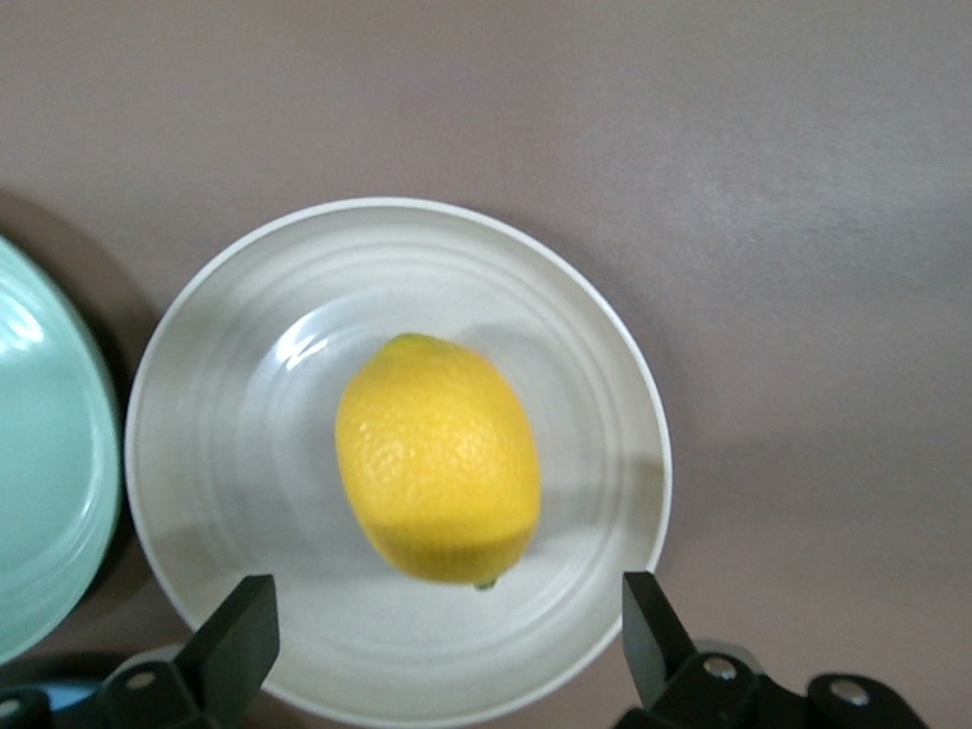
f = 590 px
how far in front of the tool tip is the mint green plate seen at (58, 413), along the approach 7.2 centimetres
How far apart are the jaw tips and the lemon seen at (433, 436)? 4.1 centimetres
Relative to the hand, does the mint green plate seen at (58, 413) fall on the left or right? left
